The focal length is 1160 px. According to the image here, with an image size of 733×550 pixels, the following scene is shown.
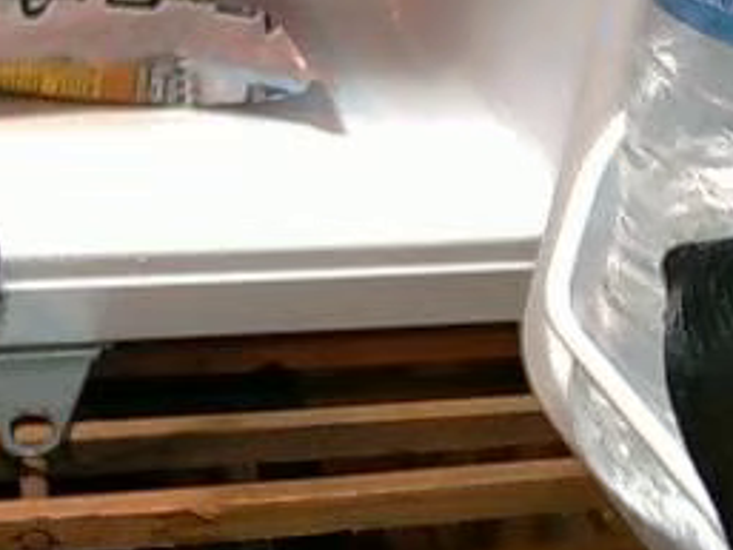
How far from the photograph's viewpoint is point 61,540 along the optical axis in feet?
0.986

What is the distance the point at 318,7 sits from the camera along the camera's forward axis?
52.0 centimetres

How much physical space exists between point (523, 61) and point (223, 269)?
130 mm

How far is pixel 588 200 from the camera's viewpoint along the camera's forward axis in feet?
0.728

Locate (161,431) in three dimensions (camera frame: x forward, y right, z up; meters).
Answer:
(0.323, -0.058, -0.043)

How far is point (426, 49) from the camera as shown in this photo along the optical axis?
0.465m

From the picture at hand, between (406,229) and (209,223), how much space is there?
0.202 ft

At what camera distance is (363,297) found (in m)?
0.356

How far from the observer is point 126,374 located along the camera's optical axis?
35.2 cm

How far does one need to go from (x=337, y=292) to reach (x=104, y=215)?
0.075 meters

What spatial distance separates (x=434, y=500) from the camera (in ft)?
1.096

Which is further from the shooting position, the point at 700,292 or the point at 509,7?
the point at 509,7

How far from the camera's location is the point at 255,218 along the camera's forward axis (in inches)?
14.10

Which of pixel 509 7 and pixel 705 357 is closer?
pixel 705 357

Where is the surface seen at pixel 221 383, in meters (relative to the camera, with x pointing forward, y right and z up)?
(0.357, -0.045, -0.033)

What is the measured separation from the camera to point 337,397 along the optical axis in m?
0.368

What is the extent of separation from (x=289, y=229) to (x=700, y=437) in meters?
0.261

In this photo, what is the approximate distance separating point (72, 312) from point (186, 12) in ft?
0.394

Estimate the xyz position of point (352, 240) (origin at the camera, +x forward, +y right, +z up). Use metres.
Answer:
(0.355, -0.005, 0.011)

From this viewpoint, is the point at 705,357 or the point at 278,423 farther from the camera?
the point at 278,423

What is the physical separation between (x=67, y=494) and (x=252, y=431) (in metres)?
0.056
